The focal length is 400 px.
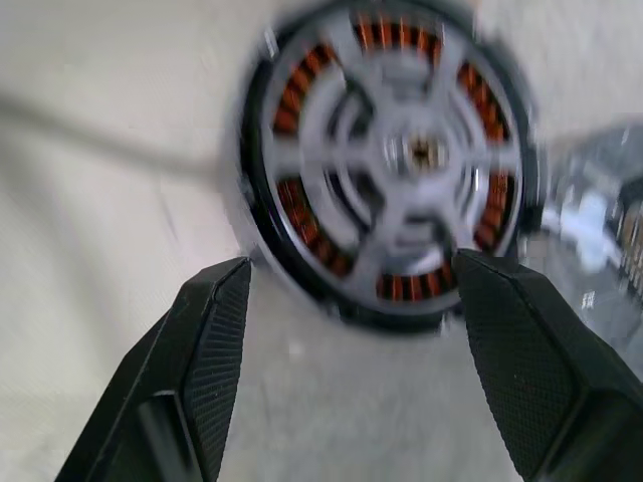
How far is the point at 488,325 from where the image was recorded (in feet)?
0.278

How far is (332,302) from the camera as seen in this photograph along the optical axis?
118 millimetres

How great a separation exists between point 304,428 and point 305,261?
64mm

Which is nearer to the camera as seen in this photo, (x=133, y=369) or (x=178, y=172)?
(x=133, y=369)

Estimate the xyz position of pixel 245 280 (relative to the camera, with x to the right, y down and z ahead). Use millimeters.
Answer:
(-18, 10, 99)

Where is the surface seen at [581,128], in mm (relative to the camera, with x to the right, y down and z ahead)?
(120, -51, 178)

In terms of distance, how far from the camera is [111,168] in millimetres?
120

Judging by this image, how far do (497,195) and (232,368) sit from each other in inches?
3.87

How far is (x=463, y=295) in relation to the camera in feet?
0.327

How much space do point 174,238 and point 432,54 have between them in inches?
3.89

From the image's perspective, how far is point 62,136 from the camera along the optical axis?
0.381ft

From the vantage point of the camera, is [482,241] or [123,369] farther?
[482,241]

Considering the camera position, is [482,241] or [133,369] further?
[482,241]

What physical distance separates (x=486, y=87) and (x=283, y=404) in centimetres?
12.5

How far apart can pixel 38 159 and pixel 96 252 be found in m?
0.031

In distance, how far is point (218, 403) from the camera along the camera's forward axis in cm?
7.2

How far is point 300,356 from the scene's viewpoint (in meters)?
0.134

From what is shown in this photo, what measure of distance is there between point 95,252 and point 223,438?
7.3 centimetres

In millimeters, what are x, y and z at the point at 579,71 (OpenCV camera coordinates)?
(131, -84, 195)

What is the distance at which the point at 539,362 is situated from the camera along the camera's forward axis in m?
0.066

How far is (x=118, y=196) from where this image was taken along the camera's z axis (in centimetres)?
12.0
